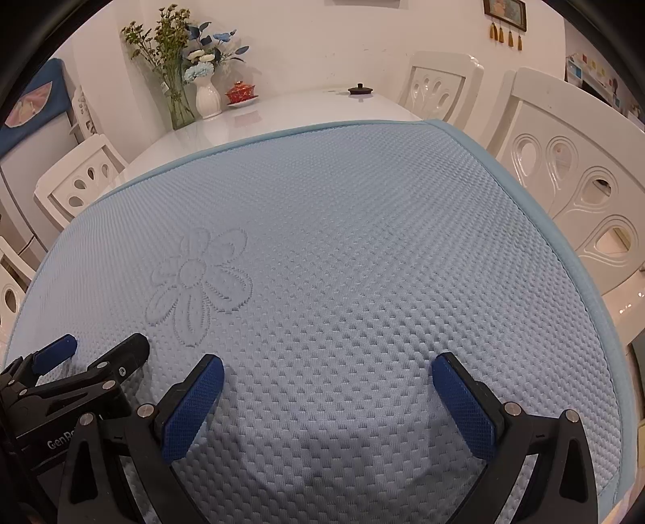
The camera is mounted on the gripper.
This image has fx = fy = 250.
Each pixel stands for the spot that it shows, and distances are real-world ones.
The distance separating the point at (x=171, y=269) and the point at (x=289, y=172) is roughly 163mm.
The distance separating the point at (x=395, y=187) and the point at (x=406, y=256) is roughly 92mm.
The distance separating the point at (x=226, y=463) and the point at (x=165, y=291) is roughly 144mm.
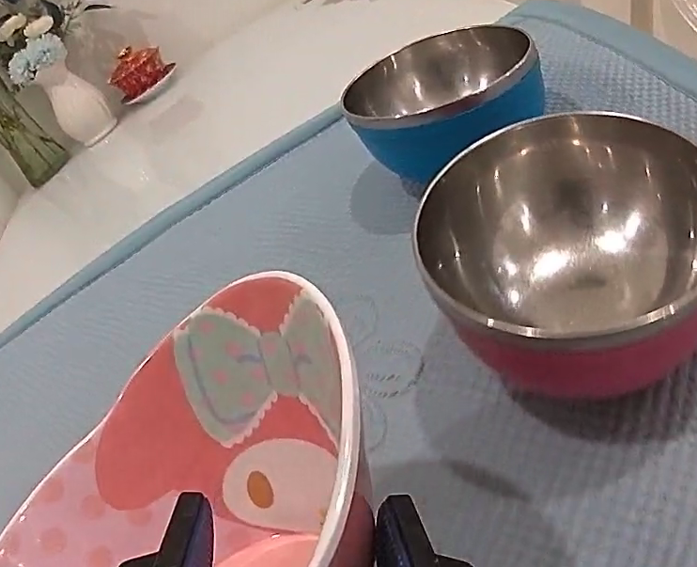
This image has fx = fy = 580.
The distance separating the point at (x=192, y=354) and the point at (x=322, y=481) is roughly 55mm.
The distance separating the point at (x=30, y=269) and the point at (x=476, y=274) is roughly 595mm.
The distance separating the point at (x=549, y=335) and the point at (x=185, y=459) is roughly 118mm.
